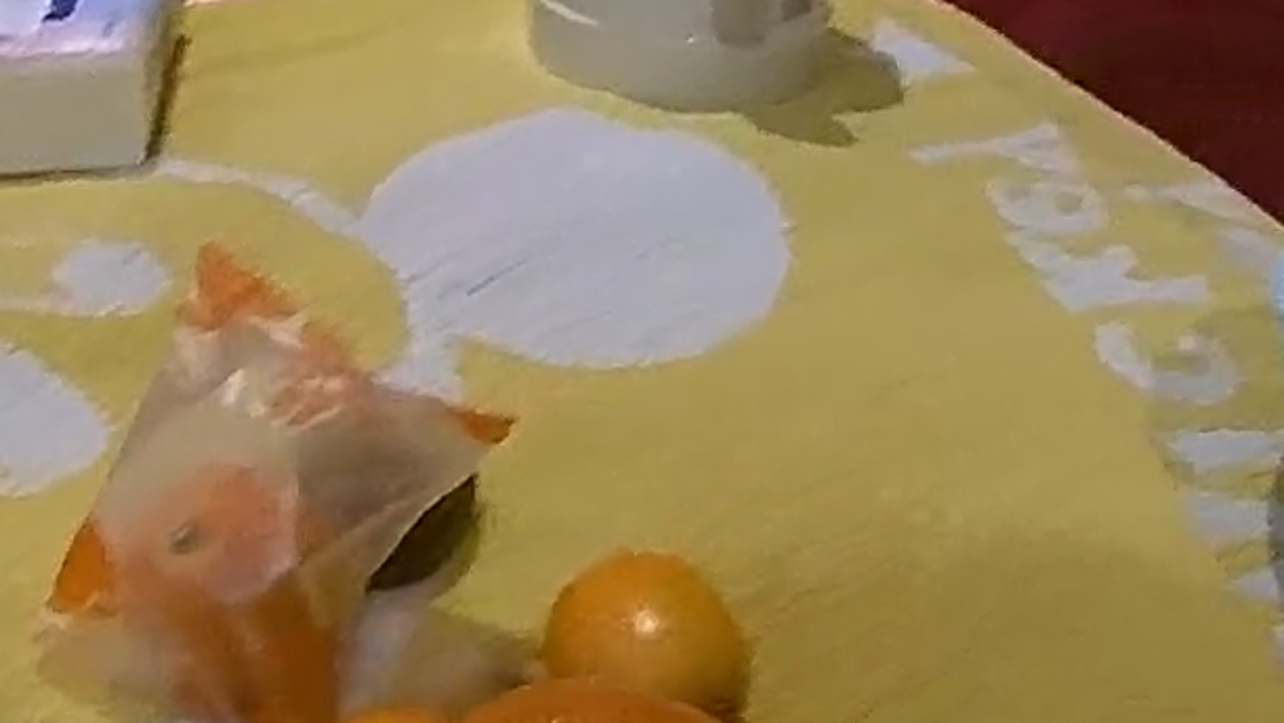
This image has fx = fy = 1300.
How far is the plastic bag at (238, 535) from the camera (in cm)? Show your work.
Actual size ~ 7.6 cm
Endpoints: (147, 690), (349, 348)
Size in the image = sqrt((349 - 147)**2 + (690 - 348)**2) = 397 px
Distance from the camera = focal length * actual size / size in the image = 1300 * 7.6 / 397 = 24.9 cm
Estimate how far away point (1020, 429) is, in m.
0.34
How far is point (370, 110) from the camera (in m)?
0.47
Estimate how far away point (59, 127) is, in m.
0.42
